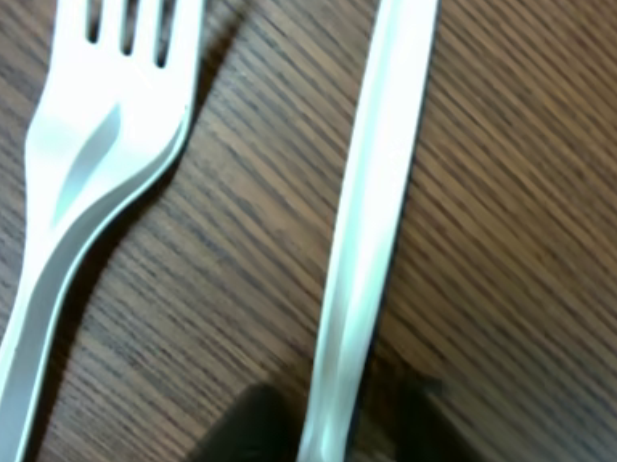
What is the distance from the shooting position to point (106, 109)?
96 mm

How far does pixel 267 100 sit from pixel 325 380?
54mm

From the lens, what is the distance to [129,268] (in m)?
0.100

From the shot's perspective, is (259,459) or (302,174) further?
(302,174)

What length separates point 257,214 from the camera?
99 mm

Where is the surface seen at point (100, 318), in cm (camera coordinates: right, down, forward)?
(-3.9, 1.7, 10.1)

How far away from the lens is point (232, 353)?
0.101m

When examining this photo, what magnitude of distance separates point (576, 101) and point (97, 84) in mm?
89

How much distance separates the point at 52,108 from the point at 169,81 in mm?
22

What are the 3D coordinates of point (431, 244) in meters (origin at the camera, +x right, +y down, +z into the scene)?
(0.023, 0.003, 0.098)

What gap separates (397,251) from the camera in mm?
98

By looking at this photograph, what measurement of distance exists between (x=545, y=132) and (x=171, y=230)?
0.241 feet

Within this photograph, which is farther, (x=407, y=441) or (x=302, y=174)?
(x=302, y=174)

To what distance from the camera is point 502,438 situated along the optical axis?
10.0cm

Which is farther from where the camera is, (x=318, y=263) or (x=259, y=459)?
(x=318, y=263)

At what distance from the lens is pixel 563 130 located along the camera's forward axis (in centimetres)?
9.6

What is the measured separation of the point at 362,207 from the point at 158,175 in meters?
0.038

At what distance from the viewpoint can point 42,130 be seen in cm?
9.7

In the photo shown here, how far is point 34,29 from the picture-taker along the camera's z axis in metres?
0.100

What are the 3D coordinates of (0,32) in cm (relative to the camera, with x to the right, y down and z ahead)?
(-5.7, -3.7, 10.0)
